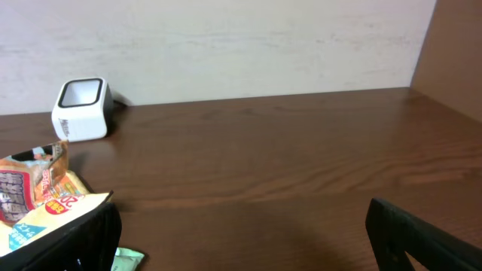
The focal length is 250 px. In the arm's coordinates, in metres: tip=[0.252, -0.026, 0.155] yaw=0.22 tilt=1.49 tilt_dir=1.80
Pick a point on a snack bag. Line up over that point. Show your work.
Snack bag: pixel (38, 192)
Spot straight below the gripper: below the image
Error right in the image ~ -0.274 m
Error up in the image ~ 0.174 m
Image right, in the arm's axes = (cos(yaw), sin(yaw)) = (cos(0.22), sin(0.22)) = (0.976, 0.218)
Image up, in the arm's axes = (-sin(yaw), cos(yaw)) = (-0.218, 0.976)
Move = error right * image right + error up * image up = -0.274 * (0.976, 0.218) + 0.174 * (-0.218, 0.976) = (-0.305, 0.110) m
New position = tip + move = (0.252, -0.026) + (-0.305, 0.110) = (-0.053, 0.084) m
Distance to move = sqrt((-0.305)**2 + 0.110**2) = 0.324 m
Lined up before the move (within 0.02 m)? 0.324 >= 0.02, so no
